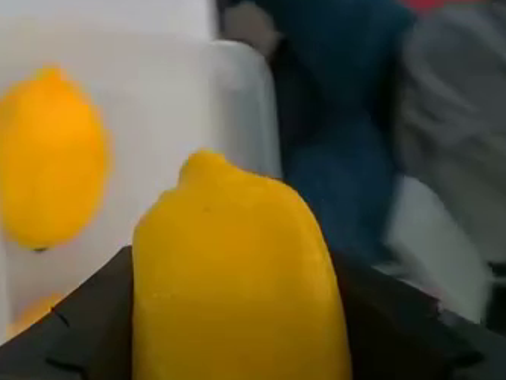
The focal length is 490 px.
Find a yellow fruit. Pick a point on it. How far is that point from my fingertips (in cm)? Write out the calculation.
Where the fingertips would meet: pixel (226, 275), depth ≈ 11.0 cm
Yellow fruit: pixel (242, 365), depth ≈ 7.3 cm
Forward = object depth - fingertip depth = 7.3 - 11.0 = -3.7 cm
Right of the fingertips ≈ -0.1 cm
Down from the fingertips ≈ 0.7 cm
Straight-line distance = √(forward² + right² + down²) = √((-3.7)² + (-0.1)² + 0.7²) = 3.8 cm
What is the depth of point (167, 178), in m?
0.278
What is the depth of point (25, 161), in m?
0.176
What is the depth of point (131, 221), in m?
0.261
